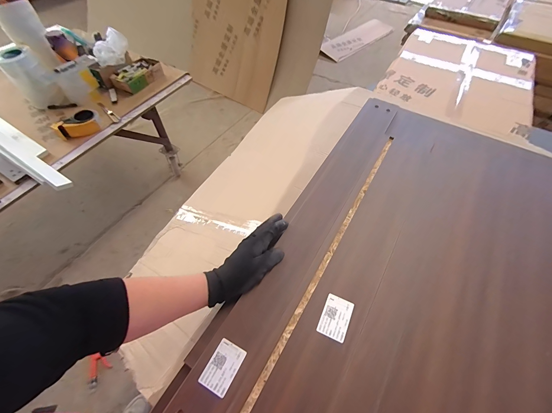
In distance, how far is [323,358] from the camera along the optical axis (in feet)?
1.212

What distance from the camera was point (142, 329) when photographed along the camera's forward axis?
34.3 centimetres

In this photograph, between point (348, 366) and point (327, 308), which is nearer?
point (348, 366)

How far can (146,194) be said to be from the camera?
1.638 metres

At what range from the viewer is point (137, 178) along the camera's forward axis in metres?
1.655

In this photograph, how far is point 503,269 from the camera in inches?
17.72

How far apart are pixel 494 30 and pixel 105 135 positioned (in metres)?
2.356

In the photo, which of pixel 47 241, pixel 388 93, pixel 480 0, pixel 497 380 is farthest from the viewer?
pixel 480 0

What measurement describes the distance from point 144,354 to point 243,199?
0.391 metres

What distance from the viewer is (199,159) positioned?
190.7cm

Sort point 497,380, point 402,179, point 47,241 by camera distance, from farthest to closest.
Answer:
point 47,241
point 402,179
point 497,380

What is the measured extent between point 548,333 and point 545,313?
1.23 inches

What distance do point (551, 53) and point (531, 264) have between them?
72.26 inches

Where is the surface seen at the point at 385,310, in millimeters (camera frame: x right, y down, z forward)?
(164, 156, 405)

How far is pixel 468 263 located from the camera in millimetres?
451

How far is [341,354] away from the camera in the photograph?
1.222ft

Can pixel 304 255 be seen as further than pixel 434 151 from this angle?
No

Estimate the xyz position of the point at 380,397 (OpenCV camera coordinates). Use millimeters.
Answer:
(135, 247, 348)

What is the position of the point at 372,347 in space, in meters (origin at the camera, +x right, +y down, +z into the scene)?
(0.135, 0.197, 0.378)

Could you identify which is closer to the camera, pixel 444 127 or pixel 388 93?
pixel 444 127

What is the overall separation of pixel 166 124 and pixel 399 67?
5.281 ft

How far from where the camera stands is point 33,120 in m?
1.141

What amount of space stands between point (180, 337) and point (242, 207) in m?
0.325
